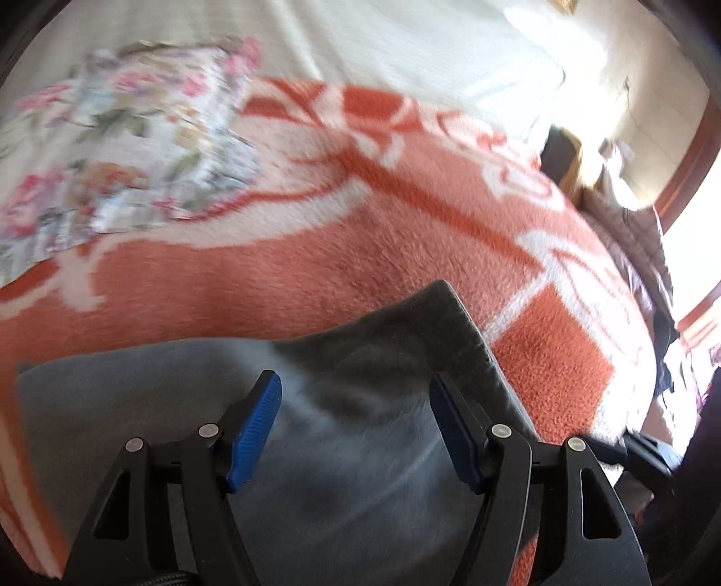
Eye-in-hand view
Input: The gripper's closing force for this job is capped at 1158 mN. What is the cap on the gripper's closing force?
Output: 1158 mN
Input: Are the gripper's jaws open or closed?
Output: Open
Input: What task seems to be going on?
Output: A gripper seems to be handling a piece of grey cloth, perhaps to fold it.
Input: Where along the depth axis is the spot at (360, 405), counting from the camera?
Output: Roughly 0.152 m.
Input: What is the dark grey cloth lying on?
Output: The dark grey cloth is lying on an orange and white patterned blanket.
